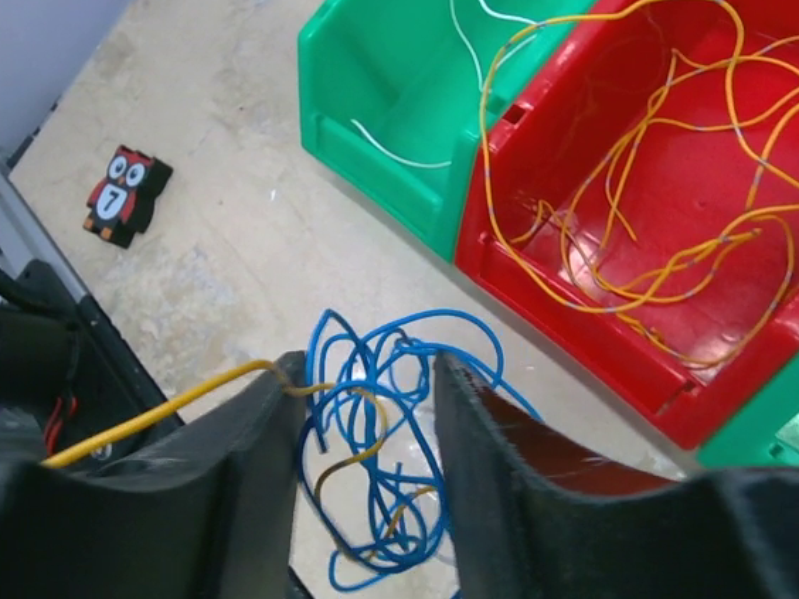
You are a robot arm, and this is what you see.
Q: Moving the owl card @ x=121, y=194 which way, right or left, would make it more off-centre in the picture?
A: left
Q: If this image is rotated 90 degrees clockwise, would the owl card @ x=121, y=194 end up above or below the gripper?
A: above
